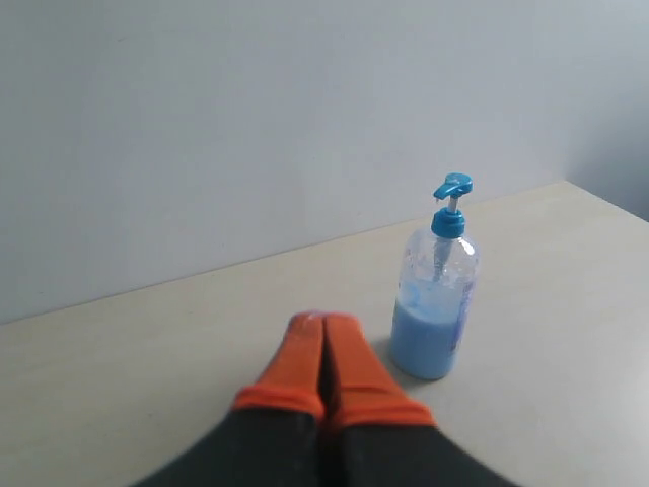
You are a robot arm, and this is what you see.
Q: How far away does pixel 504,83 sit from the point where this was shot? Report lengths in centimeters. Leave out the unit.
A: 87.8
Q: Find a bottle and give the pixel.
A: 436,294
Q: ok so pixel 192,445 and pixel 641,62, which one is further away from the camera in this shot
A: pixel 641,62
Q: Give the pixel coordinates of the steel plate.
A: can't see any steel plate
